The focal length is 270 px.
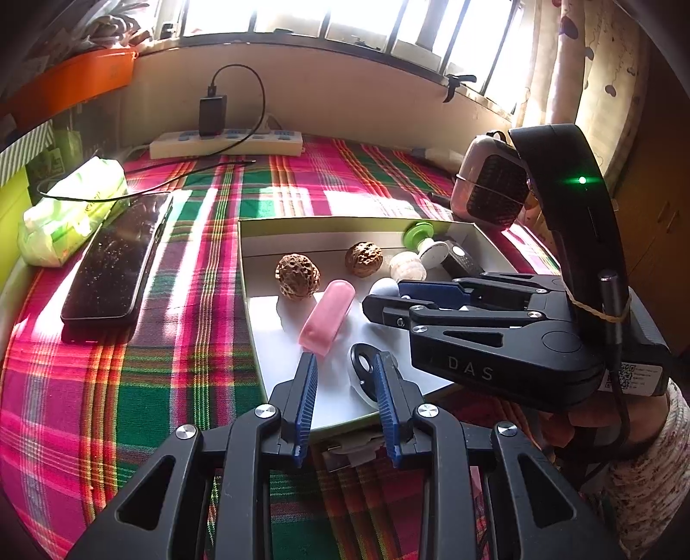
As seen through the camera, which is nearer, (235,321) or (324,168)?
(235,321)

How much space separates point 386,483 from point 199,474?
0.327 ft

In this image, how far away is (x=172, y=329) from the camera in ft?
0.473

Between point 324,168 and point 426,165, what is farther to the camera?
point 426,165

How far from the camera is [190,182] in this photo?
0.869 feet

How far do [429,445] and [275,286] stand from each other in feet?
0.486

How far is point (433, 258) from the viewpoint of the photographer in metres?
0.230

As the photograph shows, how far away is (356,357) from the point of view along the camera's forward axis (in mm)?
125

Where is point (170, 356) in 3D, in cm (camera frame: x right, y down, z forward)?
(-10.5, 3.9, 13.2)

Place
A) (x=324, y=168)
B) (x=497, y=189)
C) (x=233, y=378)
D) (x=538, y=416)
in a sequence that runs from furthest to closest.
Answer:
(x=324, y=168), (x=497, y=189), (x=538, y=416), (x=233, y=378)

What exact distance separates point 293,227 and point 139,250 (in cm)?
12.9

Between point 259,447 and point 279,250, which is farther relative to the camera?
point 279,250

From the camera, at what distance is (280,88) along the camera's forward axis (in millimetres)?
387

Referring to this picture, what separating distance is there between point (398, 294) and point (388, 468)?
0.365 feet

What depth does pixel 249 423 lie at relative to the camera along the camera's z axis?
7.1cm

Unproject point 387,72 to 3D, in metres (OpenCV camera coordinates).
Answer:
(0.088, -0.454, 0.403)

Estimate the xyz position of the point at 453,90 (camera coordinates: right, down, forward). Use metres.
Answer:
(0.248, -0.462, 0.439)

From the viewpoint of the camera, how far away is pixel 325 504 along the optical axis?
0.101 meters

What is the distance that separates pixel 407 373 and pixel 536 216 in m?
0.533

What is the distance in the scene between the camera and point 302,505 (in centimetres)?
9.8

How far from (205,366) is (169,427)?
0.043 m

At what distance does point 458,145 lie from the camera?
21.95 inches

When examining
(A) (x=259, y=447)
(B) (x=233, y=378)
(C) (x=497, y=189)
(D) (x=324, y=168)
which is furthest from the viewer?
(D) (x=324, y=168)
